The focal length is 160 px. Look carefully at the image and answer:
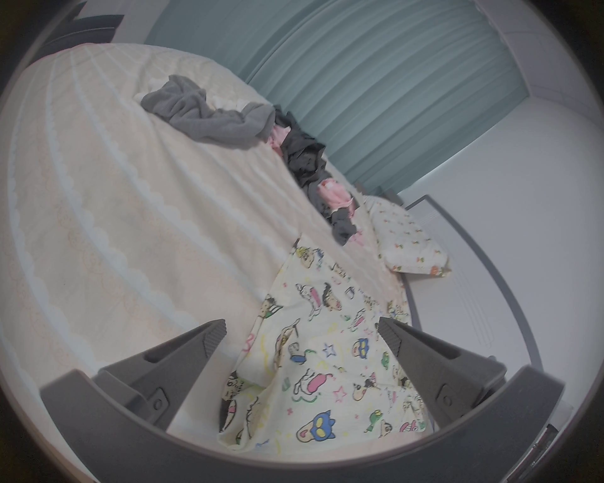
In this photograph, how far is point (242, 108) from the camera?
1.112 ft

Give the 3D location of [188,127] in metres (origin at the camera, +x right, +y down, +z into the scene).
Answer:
(-0.192, -0.196, 0.209)

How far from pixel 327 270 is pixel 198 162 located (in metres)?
0.296

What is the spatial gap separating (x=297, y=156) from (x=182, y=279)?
41.2 centimetres

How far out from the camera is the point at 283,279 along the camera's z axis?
224 mm

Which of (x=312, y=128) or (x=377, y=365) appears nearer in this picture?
(x=377, y=365)

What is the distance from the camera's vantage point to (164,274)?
0.127 meters

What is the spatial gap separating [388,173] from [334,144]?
58.8 centimetres

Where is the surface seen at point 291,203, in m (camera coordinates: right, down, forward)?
(-0.022, -0.087, 0.361)

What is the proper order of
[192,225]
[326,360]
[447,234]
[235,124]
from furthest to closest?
1. [447,234]
2. [235,124]
3. [326,360]
4. [192,225]

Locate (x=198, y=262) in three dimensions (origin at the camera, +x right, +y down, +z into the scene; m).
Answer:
(-0.109, 0.022, 0.155)

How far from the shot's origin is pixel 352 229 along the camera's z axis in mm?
457

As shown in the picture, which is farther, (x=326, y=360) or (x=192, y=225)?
(x=326, y=360)

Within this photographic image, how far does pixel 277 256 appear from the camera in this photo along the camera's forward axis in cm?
24.5

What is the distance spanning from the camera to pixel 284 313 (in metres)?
0.175

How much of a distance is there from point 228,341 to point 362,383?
21.2cm

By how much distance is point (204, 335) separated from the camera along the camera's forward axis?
73 millimetres

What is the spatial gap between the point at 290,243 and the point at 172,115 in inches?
12.60

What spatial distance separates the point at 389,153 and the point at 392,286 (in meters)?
1.230

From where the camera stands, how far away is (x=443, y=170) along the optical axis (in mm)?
1092

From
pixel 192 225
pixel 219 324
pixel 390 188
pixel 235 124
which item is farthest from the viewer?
pixel 390 188

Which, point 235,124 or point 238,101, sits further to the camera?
point 238,101

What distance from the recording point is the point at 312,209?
0.415 m
